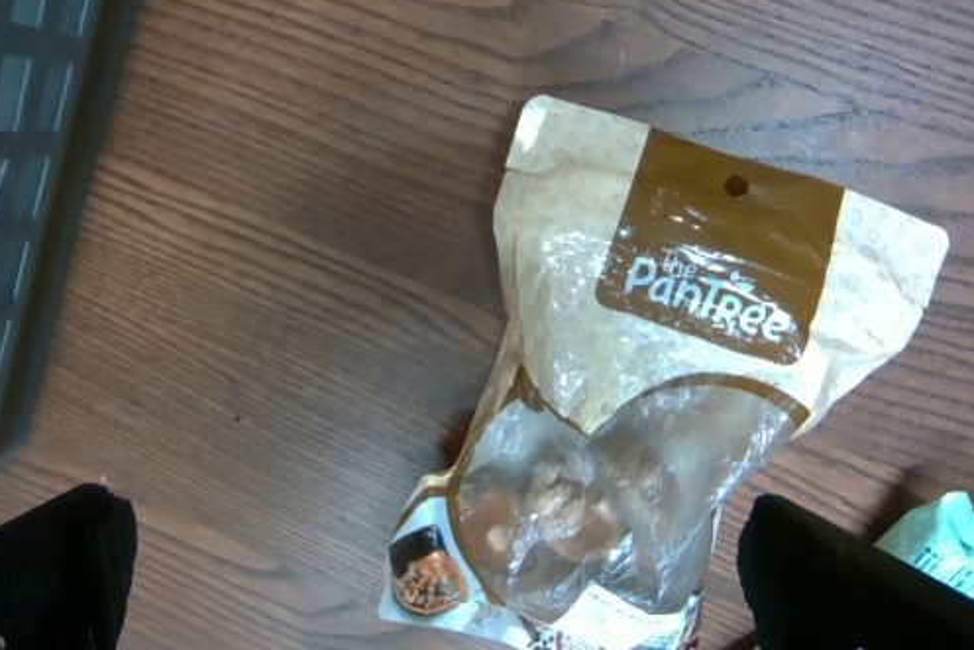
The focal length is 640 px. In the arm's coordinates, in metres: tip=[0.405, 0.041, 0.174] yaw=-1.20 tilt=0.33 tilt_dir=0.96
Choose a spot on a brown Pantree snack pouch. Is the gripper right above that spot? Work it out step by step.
Brown Pantree snack pouch: at (717, 285)
Going straight down, the gripper lands at: (504, 315)
Offset right in the picture ~ 0.072 m
Offset up in the picture ~ 0.018 m
Picture right, in the arm's axes = (cos(yaw), sin(yaw)) = (cos(-1.20), sin(-1.20)) = (0.362, -0.932)
Picture up, in the arm's axes = (-sin(yaw), cos(yaw)) = (0.932, 0.362)
Move = offset right * picture right + offset up * picture up = 0.072 * (0.362, -0.932) + 0.018 * (0.932, 0.362) = (0.043, -0.061) m
New position = tip + move = (0.405, 0.041) + (0.043, -0.061) = (0.448, -0.020) m
Distance to move = sqrt(0.043**2 + (-0.061)**2) = 0.075 m
Lined up (within 0.02 m)? 0.075 >= 0.02, so no
